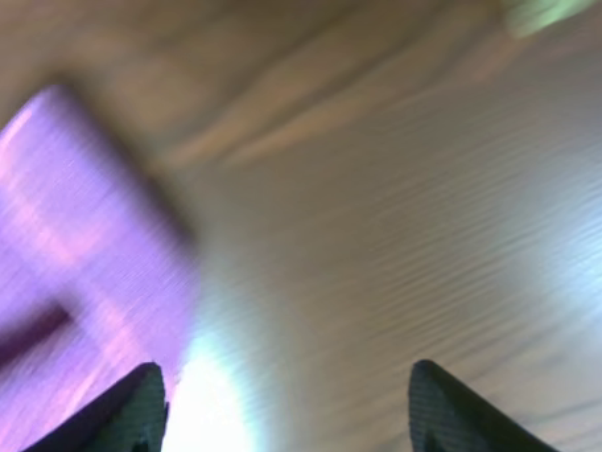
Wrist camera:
[INFO] the purple cloth near <31, 279> left-right relation to gripper: left
[INFO] gripper advance to level with the purple cloth near <31, 279>: 9 centimeters
